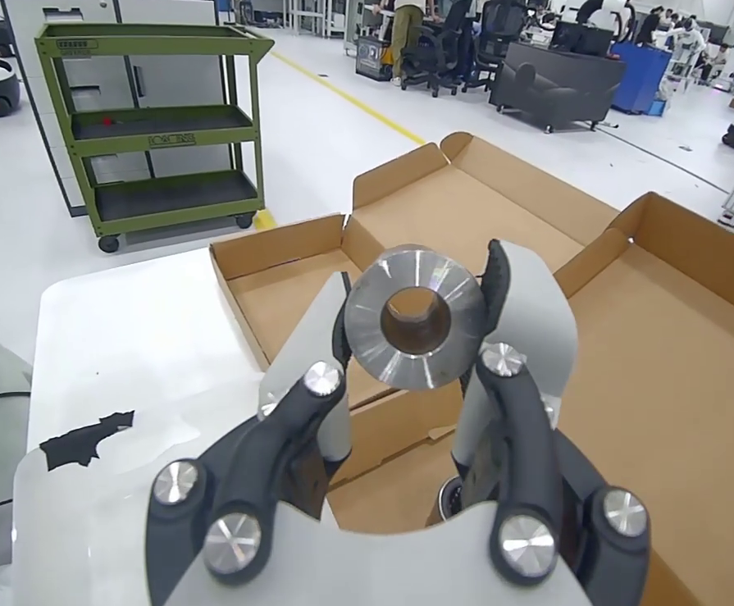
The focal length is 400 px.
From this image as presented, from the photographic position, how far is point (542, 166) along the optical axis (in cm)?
234.6

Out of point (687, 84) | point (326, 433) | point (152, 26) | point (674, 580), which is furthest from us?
point (687, 84)

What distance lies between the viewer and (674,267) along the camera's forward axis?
34.2cm

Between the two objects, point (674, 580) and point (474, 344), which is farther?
point (674, 580)

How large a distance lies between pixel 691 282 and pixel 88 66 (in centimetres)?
178.4

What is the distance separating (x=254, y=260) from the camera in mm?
582

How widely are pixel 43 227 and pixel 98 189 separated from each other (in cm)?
26.5

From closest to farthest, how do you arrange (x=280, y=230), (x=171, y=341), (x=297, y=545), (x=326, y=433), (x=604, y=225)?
(x=297, y=545)
(x=326, y=433)
(x=604, y=225)
(x=171, y=341)
(x=280, y=230)

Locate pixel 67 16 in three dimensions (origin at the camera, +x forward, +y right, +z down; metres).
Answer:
(1.195, -0.977, -0.921)

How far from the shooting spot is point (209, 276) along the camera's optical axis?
1.941 feet

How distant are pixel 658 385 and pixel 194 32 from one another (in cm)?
161.3

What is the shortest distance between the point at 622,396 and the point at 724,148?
4.156 metres

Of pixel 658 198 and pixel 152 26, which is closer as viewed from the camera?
pixel 658 198

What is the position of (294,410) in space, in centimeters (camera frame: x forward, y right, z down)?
(8.4, -1.5, 2.2)

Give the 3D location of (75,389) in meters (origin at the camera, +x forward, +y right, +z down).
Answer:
(0.449, -0.321, 0.095)

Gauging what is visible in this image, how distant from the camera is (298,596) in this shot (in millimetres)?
56

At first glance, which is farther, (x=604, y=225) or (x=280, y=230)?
(x=280, y=230)

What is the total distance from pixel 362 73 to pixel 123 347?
12.691 ft

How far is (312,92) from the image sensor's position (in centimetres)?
307.3

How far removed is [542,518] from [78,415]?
1.643 feet

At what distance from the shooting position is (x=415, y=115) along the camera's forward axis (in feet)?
9.455

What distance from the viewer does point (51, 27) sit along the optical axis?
1156mm

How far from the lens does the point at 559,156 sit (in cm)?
252.1
